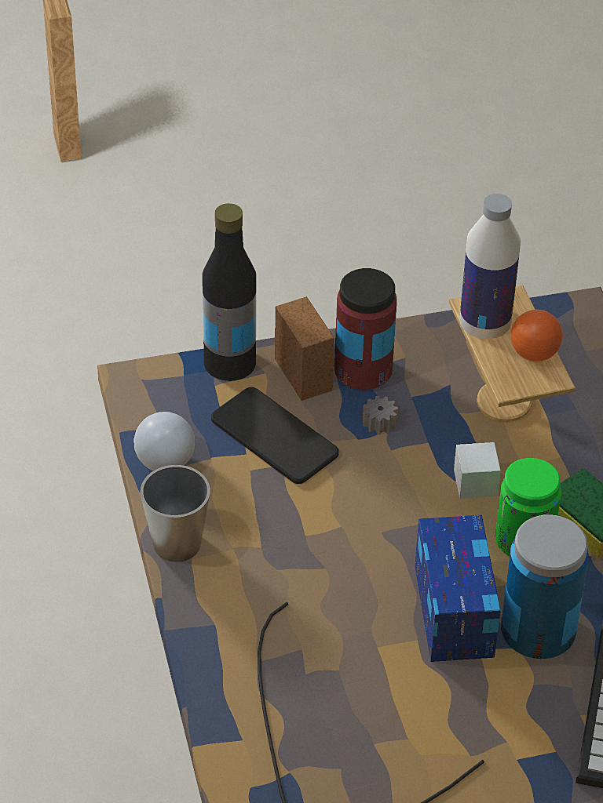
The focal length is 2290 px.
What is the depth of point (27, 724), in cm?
338.6
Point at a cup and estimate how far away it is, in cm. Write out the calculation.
Location: (176, 510)
Edges: (163, 558), (179, 465)
Apparent size = √((179 − 163)² + (558 − 465)²) = 94 px
Actual size ≈ 10.1 cm
Distance from the camera = focal length × actual size ÷ apparent size = 2290 × 10.1 ÷ 94 = 246.1 cm
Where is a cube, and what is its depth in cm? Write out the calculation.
Location: (476, 470)
Edges: (475, 443), (479, 496)
Apparent size = √((479 − 475)² + (496 − 443)²) = 53 px
Actual size ≈ 5.8 cm
Distance from the camera = focal length × actual size ÷ apparent size = 2290 × 5.8 ÷ 53 = 250.6 cm
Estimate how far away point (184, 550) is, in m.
2.420
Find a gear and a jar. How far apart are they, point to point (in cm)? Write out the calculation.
Gear: pixel (380, 415), depth ≈ 255.8 cm
Jar: pixel (545, 586), depth ≈ 226.4 cm
Offset across the image ≈ 22.7 cm
Depth offset = 255.8 − 226.4 = 29.4 cm
Total distance = √(offset across the image² + depth offset²) = √(22.7² + 29.4²) = 37.1 cm
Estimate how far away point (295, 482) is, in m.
2.512
